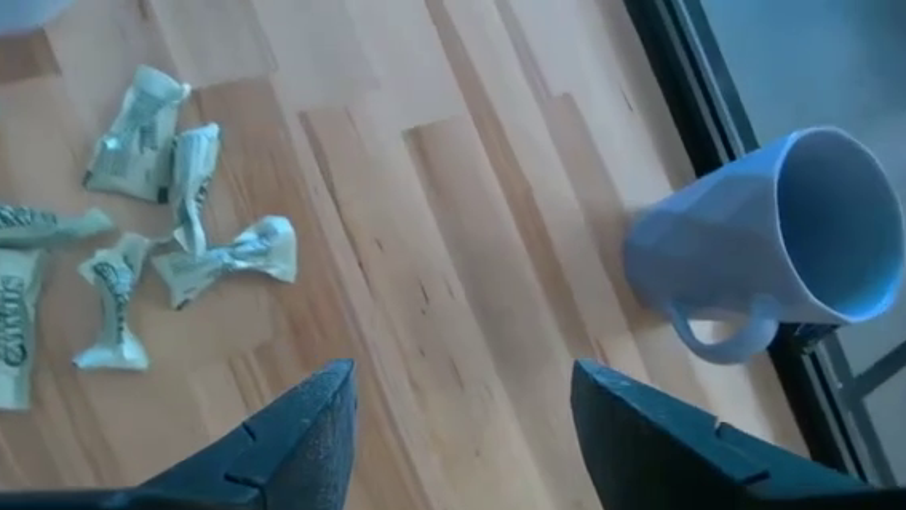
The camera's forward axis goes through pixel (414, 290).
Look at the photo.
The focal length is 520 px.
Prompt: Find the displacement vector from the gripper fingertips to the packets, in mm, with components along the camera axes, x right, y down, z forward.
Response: [-163, -13, 84]

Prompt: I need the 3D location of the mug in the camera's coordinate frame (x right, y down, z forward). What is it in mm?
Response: [147, -20, 212]

